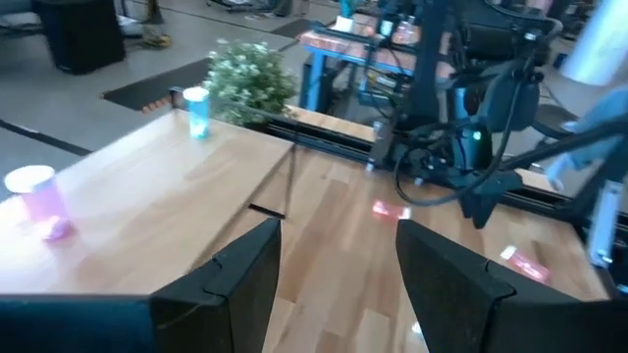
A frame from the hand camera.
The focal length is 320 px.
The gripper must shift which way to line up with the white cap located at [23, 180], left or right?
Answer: left
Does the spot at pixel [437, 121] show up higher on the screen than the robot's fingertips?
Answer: yes
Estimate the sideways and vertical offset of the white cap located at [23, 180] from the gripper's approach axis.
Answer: 9.0 inches left; 1.0 inches down
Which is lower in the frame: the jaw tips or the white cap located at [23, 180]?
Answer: the jaw tips
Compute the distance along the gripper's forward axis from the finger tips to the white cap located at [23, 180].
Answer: 4.8 inches
